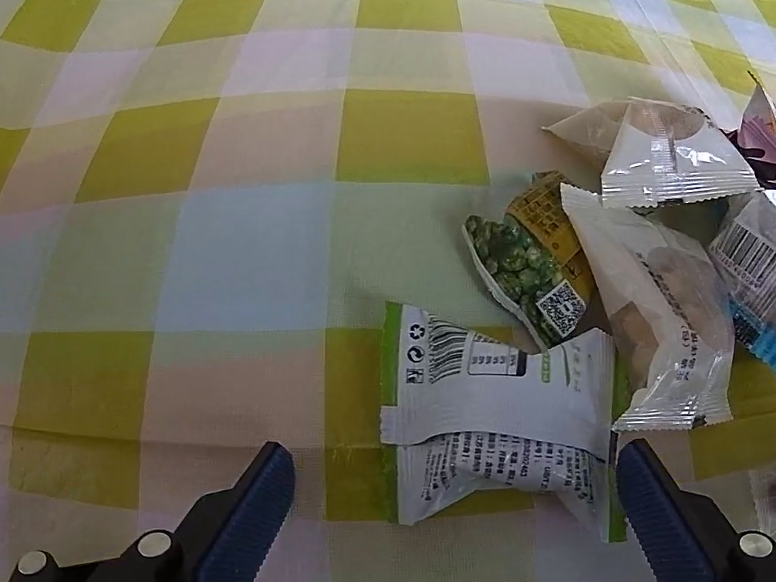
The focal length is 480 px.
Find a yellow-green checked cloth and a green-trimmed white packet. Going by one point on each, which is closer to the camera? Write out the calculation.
Yellow-green checked cloth: pixel (181, 90), depth: about 17.6 cm
Green-trimmed white packet: pixel (477, 411), depth: about 10.9 cm
Compare the depths: 10.9 < 17.6
Closer to the camera: green-trimmed white packet
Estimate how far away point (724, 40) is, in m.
0.279
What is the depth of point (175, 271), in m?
0.140
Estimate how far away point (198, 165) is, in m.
0.159
